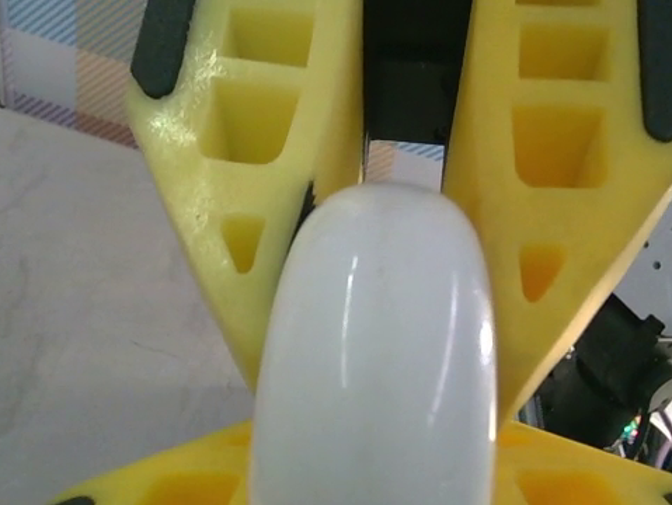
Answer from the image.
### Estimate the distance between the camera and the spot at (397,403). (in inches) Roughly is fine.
2 inches.

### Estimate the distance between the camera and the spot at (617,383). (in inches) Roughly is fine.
15 inches.

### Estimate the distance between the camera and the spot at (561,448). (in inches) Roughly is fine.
3 inches.

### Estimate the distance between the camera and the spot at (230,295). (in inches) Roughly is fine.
2 inches.

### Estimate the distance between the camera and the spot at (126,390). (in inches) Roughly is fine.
16 inches.

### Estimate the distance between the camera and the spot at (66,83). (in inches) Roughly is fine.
30 inches.

